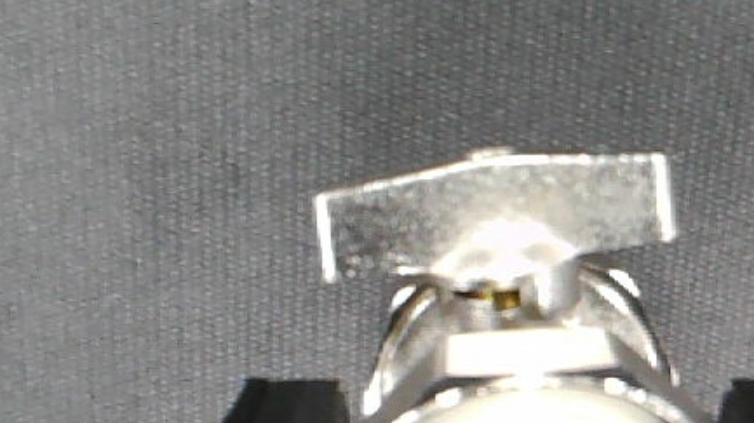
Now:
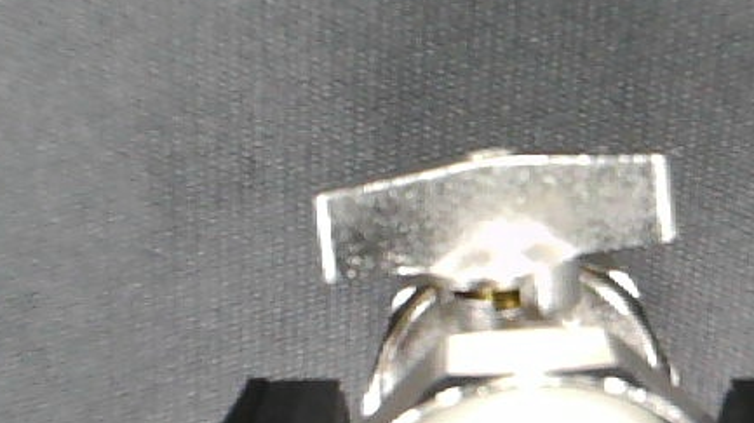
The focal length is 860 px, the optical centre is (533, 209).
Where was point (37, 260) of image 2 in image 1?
[14, 270]
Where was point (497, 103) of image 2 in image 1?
[490, 107]
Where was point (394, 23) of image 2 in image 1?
[383, 25]
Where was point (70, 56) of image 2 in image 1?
[47, 59]
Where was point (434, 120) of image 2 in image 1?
[425, 125]
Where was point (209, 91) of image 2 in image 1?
[192, 95]
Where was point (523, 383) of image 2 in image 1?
moved
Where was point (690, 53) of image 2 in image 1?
[691, 55]
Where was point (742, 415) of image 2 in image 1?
on the gripper
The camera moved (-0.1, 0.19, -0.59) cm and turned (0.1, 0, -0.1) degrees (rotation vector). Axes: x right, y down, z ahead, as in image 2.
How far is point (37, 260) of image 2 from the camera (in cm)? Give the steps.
Match in image 1: (14, 270)
Lens distortion: small
Corrected for the turn = (14, 270) rotated by (-0.1, 0, 0.1) degrees = (14, 271)
Parallax in x = 14 − 37 = -23 px
Pixels from centre = 14 − 533 = -519 px
Depth = (focal length × move right − pixels from centre × move ahead) / parallax = (860 × (-0.1) − (-519) × (-0.59)) / (-23) = (-86 − 306.21) / (-23) = -392.21 / (-23) = 17.1 cm
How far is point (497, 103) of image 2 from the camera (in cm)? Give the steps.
Match in image 1: (490, 107)
Lens distortion: small
Corrected for the turn = (490, 107) rotated by (-0.1, 0, 0.1) degrees = (490, 108)
Parallax in x = 490 − 497 = -7 px, too small to triangulate
Estimated depth ≈ 17.0 cm
